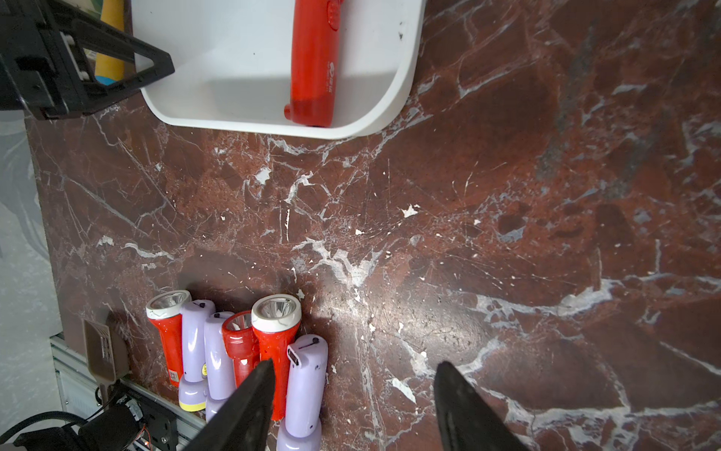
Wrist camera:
The camera depth at the lilac flashlight @ x=299, y=434 is 25.6 centimetres.
The camera depth at the outermost red flashlight @ x=163, y=306 is 32.0 centimetres.
Measured sideways from the fingers, the position of the outermost red flashlight @ x=163, y=306 is 23.9 centimetres left.
To bring the tool in line with the lilac flashlight @ x=299, y=434, nudge it left.
In tool coordinates, the vertical delta from the gripper's pointing axis to the lilac flashlight @ x=299, y=434 is 20.1 centimetres down.
